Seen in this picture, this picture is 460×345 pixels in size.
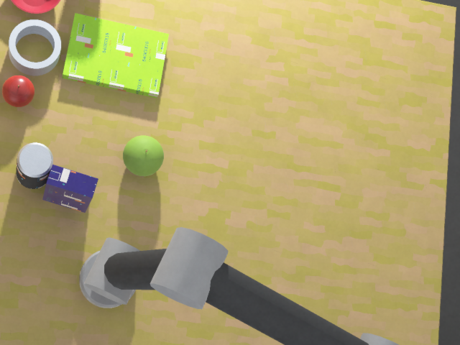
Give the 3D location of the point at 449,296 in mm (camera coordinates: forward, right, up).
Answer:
(2817, 625, -353)

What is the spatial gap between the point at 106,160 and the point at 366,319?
0.624 m

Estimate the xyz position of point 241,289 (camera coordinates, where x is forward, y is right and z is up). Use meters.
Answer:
(1.458, 0.017, -0.172)

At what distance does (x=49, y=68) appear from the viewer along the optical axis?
197.5cm

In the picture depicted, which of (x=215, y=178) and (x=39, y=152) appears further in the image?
(x=215, y=178)

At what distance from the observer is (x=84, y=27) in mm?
2004

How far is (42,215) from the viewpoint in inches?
76.06

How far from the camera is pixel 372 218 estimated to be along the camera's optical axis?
82.06 inches

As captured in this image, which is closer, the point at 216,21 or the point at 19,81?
the point at 19,81

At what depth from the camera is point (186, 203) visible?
200.1cm

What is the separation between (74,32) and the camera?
199.7 centimetres

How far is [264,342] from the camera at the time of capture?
197.9cm

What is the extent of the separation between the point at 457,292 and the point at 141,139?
50.22 inches

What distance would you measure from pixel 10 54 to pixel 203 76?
39.4 cm

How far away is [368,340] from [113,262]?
0.459 meters

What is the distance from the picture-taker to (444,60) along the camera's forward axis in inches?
86.56

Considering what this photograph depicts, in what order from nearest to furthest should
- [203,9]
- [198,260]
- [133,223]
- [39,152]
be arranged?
[198,260]
[39,152]
[133,223]
[203,9]
